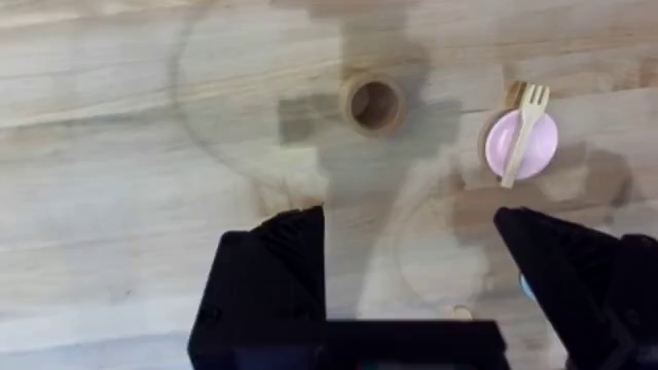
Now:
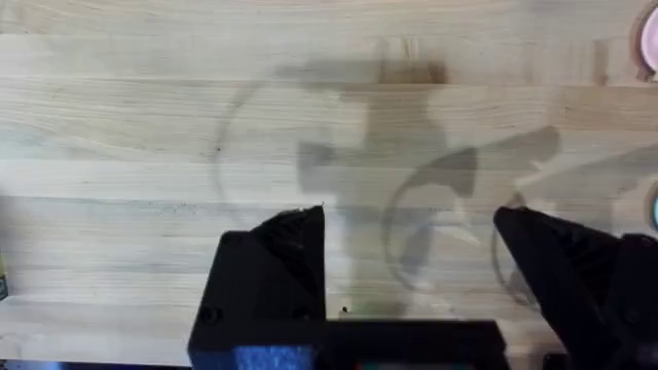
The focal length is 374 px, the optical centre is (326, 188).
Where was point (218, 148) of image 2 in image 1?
[127, 293]
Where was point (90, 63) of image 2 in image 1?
out of view
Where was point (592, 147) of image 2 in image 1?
[462, 239]
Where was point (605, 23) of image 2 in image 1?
[453, 139]
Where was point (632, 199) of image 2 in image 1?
[503, 274]
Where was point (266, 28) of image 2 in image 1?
[144, 187]
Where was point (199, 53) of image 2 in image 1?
[86, 218]
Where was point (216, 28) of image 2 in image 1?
[96, 194]
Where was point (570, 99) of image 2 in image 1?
[435, 204]
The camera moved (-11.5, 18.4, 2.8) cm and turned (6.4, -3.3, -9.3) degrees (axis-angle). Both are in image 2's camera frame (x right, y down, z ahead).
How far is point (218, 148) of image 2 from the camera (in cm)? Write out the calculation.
In image 1: (127, 293)
Lens distortion: small
Without the rotation = (127, 293) rotated by (-6.4, 3.3, 9.3) degrees = (130, 303)
Disparity in y = 303 - 148 = 155 px
Pixels from centre = 303 - 188 = 115 px
Depth = (focal length * move down - pixels from centre * move ahead) / disparity = (374 * 18.4 - 115 * 2.8) / 155 = (6881.6 - 322) / 155 = 6559.6 / 155 = 42.3 cm
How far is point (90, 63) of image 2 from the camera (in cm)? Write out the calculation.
In image 1: out of view, so can't triangulate
Depth: about 41.2 cm
